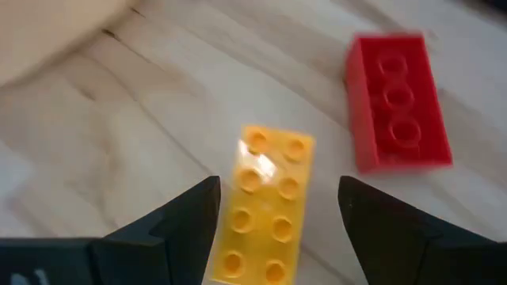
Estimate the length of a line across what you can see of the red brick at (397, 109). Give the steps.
Physical size ≈ 6.3 cm
Edge pixels: (389, 34), (404, 170)
Apparent size = √((404 − 389)² + (170 − 34)²) = 137 px
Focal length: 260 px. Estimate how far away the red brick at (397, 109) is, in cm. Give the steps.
Distance from the camera = focal length × physical size / apparent size = 260 × 6.3 / 137 = 12.0 cm
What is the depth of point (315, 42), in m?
0.145
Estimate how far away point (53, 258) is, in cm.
3.5
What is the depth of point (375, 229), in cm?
7.8
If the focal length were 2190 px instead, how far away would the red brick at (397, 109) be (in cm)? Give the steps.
Distance from the camera = focal length × physical size / apparent size = 2190 × 6.3 / 137 = 100.7 cm
